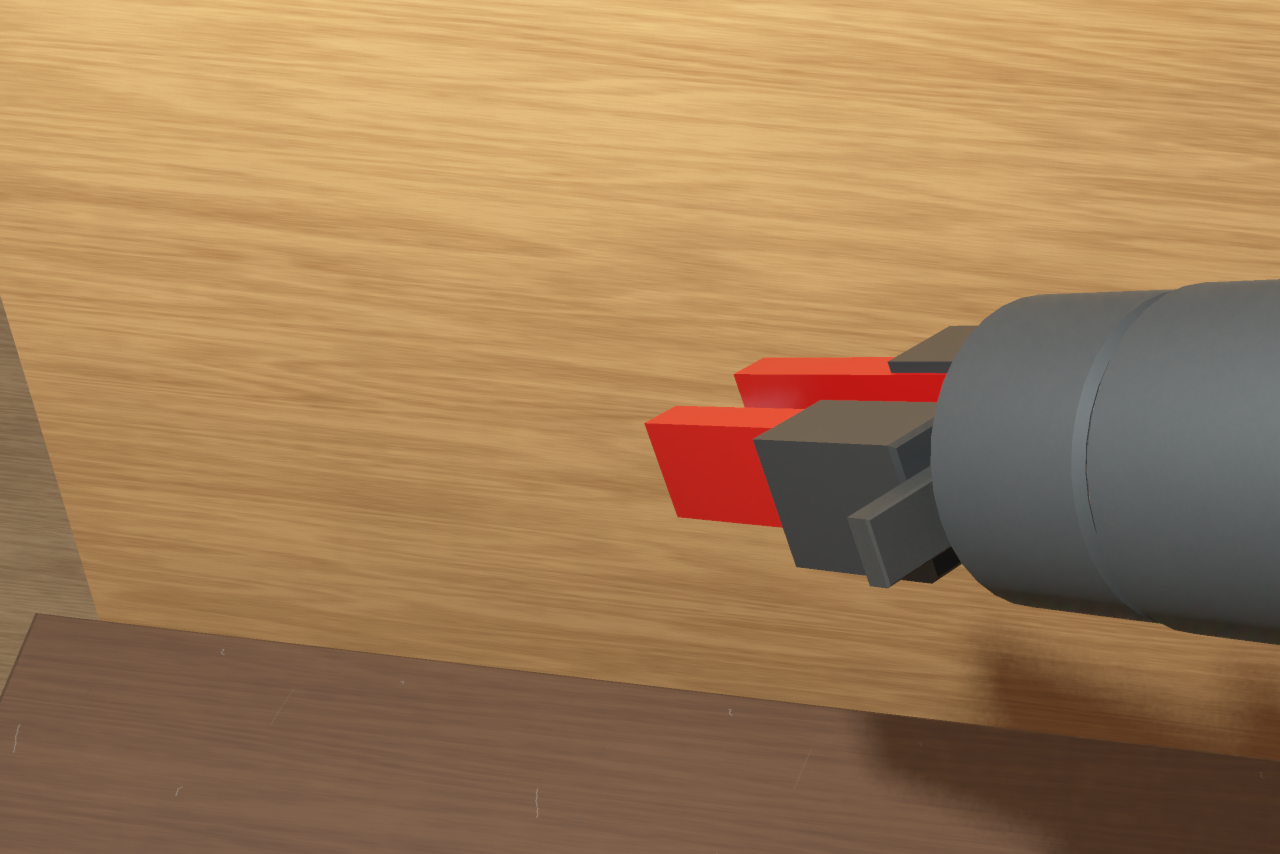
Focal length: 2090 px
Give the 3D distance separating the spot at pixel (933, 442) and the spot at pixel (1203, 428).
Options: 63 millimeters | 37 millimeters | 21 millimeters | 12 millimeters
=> 63 millimeters
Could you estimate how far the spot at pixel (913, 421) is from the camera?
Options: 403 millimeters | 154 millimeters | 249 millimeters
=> 403 millimeters
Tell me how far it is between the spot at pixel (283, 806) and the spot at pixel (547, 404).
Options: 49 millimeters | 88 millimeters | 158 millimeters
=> 158 millimeters
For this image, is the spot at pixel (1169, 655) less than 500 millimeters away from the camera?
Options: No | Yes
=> No
